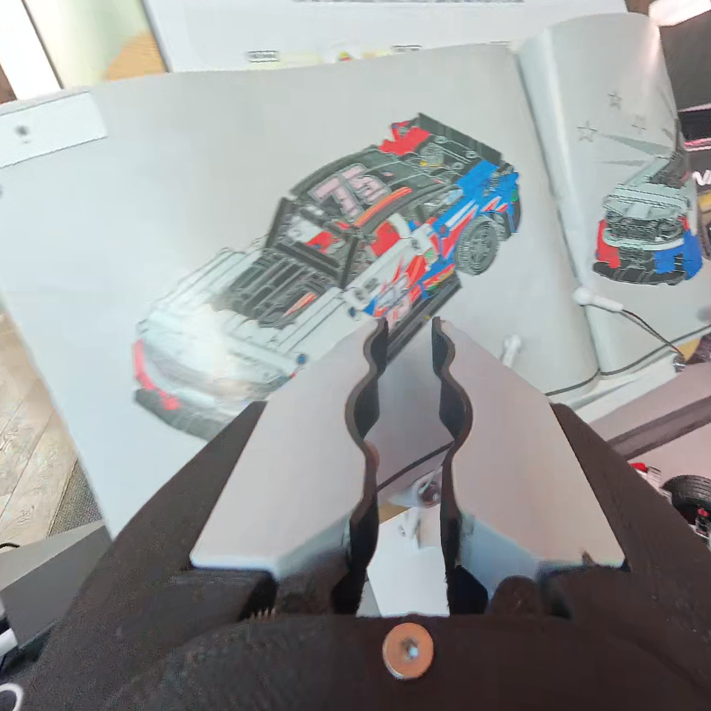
Tell me how far it is between the spot at pixel (378,335) and the spot at pixel (125,33). Use meters.
Answer:
3.750 m
Tell me how far it is between the spot at pixel (470,683) and the spot at pixel (152,10). Use meters.
Answer:
0.238 m
Tell me how far it is between the spot at pixel (367,238) and the spot at pixel (3,646). Use meters.
Answer:
0.386 m
From the camera, how far is the spot at pixel (125,33)? Use meters.
Answer:
2.952 m
How far does the camera sit from the spot at pixel (367,238)? Use meters.
Answer:
0.197 m
Say the depth of the spot at pixel (84,129). Use meters.
Answer:
0.172 m
How far away from the viewer does the spot at pixel (152,10) sit? Use meters.
Answer:
0.182 m
